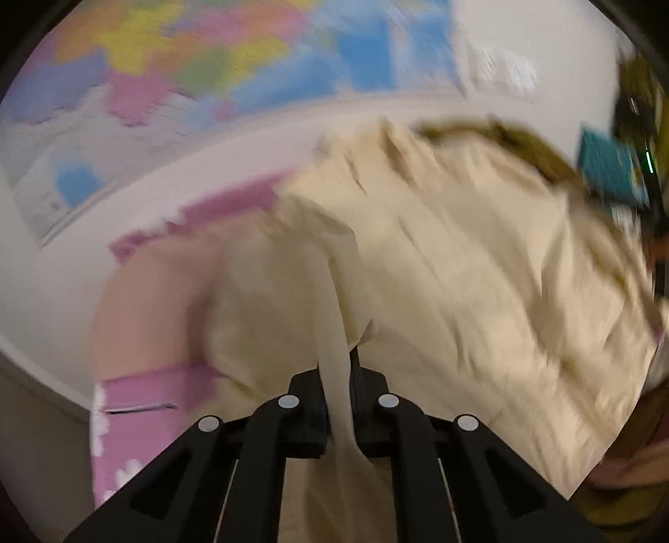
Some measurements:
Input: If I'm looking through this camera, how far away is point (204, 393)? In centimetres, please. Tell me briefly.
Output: Seen from the camera, point (204, 393) lies at a depth of 20.7 cm.
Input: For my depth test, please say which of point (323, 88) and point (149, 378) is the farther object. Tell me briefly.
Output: Of point (323, 88) and point (149, 378), the one sitting further away is point (323, 88).
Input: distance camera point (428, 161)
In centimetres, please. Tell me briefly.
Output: The distance from the camera to point (428, 161) is 33.9 cm.
